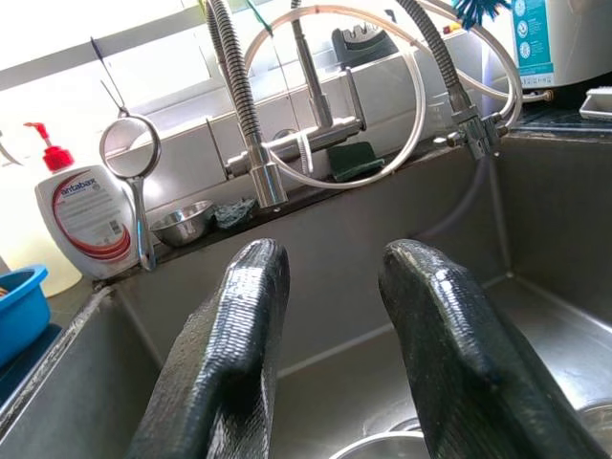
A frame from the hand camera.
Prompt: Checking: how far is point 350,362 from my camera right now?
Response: Around 20.7 inches.

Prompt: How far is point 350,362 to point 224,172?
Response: Around 12.1 inches.

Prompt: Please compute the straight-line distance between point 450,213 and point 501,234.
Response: Around 3.4 inches.

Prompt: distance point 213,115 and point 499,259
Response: Around 18.7 inches.

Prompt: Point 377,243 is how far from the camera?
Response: Around 20.3 inches.

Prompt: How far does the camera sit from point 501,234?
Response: Around 21.3 inches.

